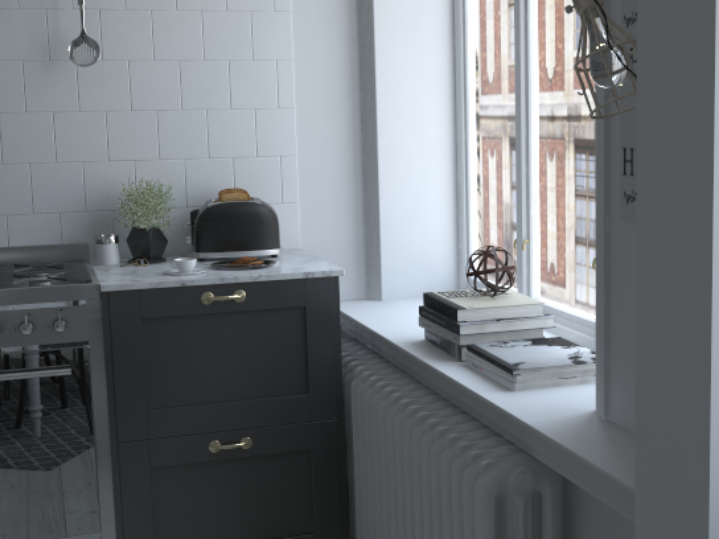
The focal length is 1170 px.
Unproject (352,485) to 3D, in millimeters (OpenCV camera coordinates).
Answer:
(-22, 699, 3795)

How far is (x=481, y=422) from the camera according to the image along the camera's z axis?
2.97m

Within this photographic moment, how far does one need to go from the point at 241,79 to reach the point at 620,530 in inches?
88.7

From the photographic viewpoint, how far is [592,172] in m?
3.30

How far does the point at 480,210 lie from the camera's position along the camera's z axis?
418 centimetres

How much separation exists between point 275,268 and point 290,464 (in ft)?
2.02

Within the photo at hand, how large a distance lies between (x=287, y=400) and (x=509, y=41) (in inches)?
53.9

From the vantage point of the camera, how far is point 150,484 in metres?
3.58

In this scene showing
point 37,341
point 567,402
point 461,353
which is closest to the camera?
point 567,402

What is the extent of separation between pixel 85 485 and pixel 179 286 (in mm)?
650

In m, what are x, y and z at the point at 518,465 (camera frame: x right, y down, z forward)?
(0.36, 0.45, 2.65)

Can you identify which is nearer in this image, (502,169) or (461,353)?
(461,353)

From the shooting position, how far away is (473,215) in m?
4.25

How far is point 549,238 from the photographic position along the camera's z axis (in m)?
3.62

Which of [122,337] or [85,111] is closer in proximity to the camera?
[122,337]

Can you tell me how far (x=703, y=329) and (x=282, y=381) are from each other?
209 centimetres

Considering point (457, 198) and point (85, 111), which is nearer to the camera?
point (85, 111)

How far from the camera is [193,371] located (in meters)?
3.58

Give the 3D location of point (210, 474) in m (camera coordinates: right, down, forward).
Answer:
(-0.45, 0.63, 3.64)

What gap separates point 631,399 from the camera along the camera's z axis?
2.42m

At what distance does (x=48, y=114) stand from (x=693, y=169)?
2.74 metres

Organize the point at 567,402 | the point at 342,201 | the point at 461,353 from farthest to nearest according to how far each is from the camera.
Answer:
1. the point at 342,201
2. the point at 461,353
3. the point at 567,402

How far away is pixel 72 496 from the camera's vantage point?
3528 mm
